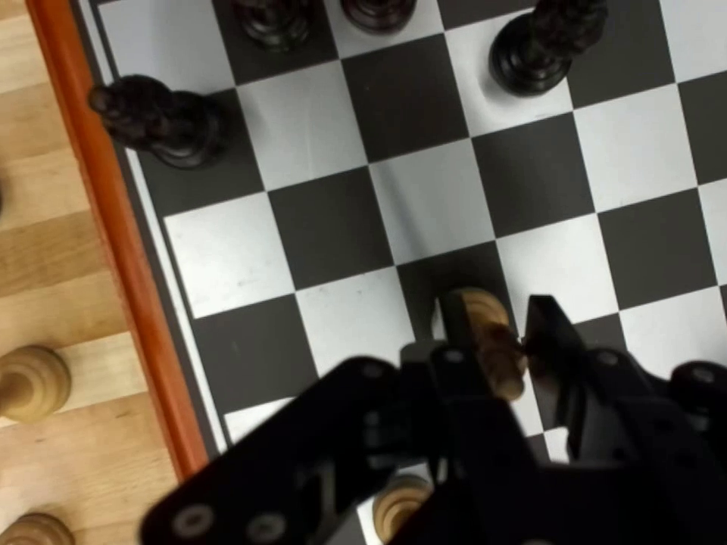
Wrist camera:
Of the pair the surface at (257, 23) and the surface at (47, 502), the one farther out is the surface at (47, 502).
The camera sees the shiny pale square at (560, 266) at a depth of 211 millimetres.
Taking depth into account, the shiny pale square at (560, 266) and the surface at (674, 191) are 52 millimetres apart.
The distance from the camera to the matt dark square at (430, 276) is 214 millimetres.
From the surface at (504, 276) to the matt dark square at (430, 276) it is 29 millimetres.
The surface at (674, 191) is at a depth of 205 millimetres.
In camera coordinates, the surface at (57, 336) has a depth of 243 millimetres.
